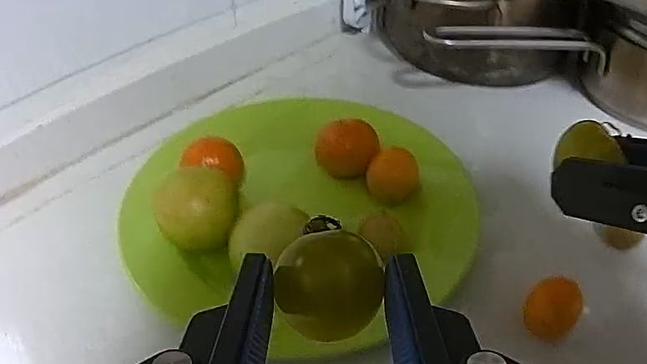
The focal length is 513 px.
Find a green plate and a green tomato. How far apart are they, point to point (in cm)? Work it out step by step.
Green plate: at (442, 238), depth: about 29.2 cm
Green tomato: at (329, 284), depth: about 11.9 cm
Gap across the image: about 7.1 cm
Depth gap = 29.2 - 11.9 = 17.3 cm
Total distance = sqrt(gap across the image^2 + depth gap^2) = sqrt(7.1^2 + 17.3^2) = 18.7 cm
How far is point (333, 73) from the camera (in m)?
0.479
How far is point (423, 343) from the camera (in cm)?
8.4
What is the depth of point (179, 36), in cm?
42.1
